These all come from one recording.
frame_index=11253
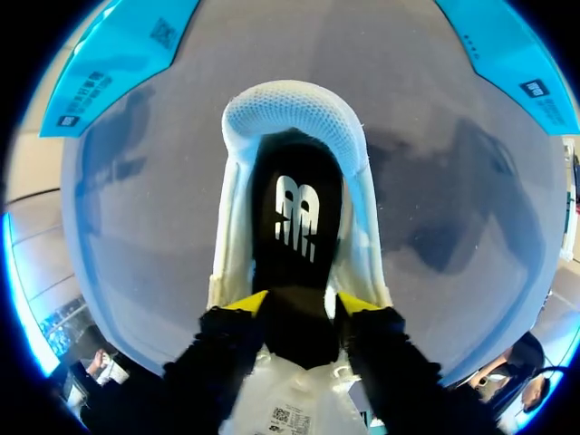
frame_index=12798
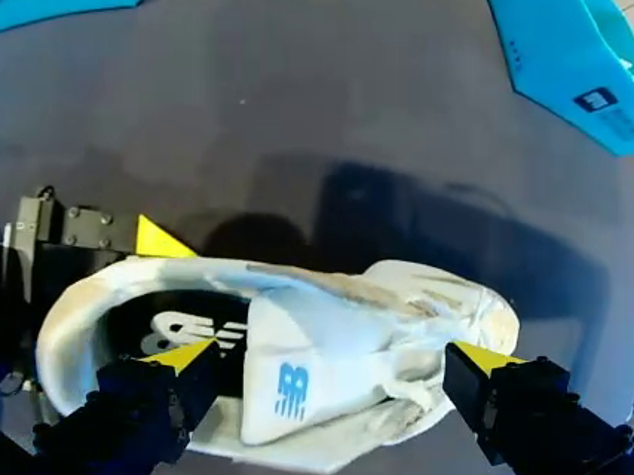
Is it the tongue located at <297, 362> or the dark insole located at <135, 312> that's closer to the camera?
the tongue
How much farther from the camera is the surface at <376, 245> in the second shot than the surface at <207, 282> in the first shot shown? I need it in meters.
0.039 metres
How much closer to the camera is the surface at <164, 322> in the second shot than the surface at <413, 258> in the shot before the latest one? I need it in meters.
0.022 metres
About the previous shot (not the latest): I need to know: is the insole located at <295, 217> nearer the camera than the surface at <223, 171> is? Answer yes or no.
yes
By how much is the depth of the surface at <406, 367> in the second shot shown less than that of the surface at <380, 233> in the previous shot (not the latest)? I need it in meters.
0.031 metres
